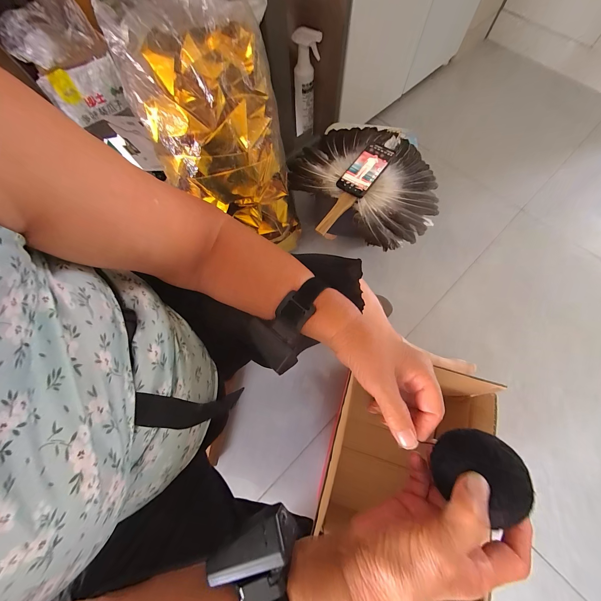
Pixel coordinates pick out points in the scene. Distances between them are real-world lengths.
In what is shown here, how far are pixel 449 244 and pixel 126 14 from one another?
2.785 ft

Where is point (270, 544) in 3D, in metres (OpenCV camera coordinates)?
(-0.022, 0.179, 0.188)

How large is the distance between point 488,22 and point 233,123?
4.754ft

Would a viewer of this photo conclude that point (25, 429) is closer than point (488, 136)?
Yes

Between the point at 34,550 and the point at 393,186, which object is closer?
the point at 34,550

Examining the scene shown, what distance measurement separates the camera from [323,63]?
699 millimetres

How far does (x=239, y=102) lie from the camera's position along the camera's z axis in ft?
1.518

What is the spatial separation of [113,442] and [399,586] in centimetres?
23.1

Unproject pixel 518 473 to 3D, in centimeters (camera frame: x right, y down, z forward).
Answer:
(16.3, 12.9, 19.1)

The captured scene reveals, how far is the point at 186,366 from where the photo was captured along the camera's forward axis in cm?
29.8

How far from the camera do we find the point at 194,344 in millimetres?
321

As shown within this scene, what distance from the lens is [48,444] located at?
0.164 metres

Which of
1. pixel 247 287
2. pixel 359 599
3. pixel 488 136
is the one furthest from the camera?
pixel 488 136

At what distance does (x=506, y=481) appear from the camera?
189mm

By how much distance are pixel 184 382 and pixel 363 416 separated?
1.647 ft

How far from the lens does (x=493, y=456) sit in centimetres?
20.0

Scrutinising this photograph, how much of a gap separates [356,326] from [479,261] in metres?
0.721

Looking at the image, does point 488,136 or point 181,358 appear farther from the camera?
point 488,136

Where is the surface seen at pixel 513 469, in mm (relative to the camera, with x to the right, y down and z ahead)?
(160, 127, 192)

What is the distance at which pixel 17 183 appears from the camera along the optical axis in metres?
0.150

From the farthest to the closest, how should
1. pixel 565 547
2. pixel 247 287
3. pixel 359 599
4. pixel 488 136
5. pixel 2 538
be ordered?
pixel 488 136
pixel 565 547
pixel 247 287
pixel 359 599
pixel 2 538

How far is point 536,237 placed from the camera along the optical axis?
0.844 m

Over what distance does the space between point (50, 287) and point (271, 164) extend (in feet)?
1.617
